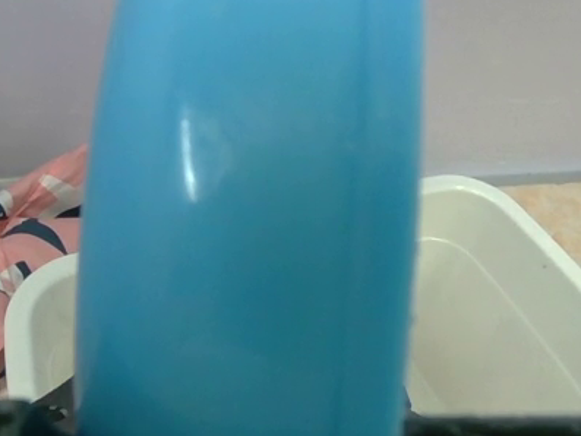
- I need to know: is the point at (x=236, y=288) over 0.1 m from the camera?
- No.
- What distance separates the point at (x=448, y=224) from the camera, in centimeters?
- 46.5 cm or so.
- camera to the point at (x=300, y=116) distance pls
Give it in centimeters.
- Somewhere near 6.5 cm.
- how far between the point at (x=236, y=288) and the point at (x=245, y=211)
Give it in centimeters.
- They're about 0.8 cm apart.
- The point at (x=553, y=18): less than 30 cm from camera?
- No.
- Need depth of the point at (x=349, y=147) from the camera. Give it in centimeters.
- 6.6 cm from the camera.
